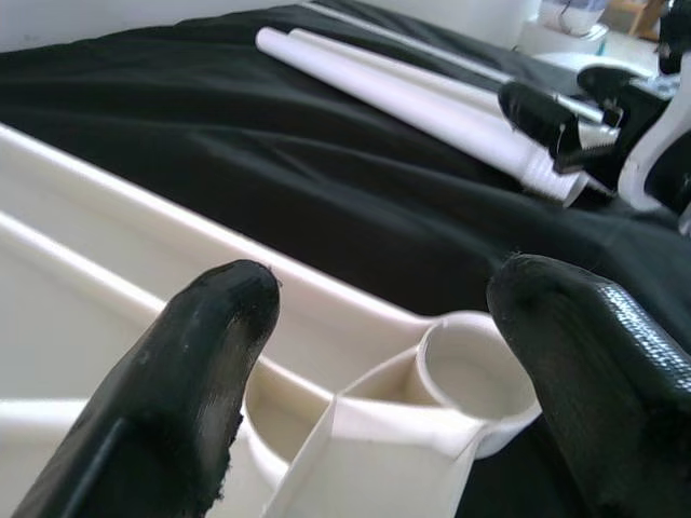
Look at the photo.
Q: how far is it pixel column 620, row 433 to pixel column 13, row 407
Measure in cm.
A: 21
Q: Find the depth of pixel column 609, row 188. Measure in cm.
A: 26
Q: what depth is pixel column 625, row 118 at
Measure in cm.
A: 23
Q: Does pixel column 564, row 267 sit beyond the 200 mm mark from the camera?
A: No.
